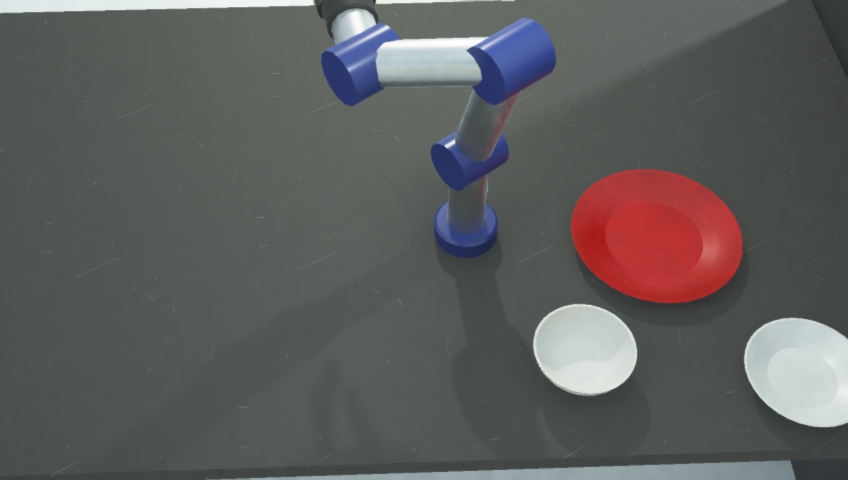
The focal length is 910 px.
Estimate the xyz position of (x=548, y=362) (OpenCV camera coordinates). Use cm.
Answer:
(16.8, 16.6, 123.1)

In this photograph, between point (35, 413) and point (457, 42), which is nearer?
point (457, 42)

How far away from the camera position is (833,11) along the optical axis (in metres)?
1.66

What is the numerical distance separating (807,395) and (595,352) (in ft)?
0.92

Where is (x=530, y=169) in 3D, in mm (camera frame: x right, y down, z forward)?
(171, -113, 1460)

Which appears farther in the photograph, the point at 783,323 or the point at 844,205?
the point at 844,205

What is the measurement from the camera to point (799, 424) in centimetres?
118.6

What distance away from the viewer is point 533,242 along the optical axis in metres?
1.37

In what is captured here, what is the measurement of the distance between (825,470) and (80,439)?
4.434 ft

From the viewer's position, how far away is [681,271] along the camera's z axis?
4.367ft

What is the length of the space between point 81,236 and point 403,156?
51.3 cm

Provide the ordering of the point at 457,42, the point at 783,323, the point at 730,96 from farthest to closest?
the point at 730,96
the point at 783,323
the point at 457,42

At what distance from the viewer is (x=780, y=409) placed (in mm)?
1178

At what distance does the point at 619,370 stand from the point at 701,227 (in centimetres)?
30.0

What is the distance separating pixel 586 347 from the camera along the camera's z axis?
125.3 cm

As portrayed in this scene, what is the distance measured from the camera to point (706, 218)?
138.4cm

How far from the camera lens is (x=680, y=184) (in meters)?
1.42
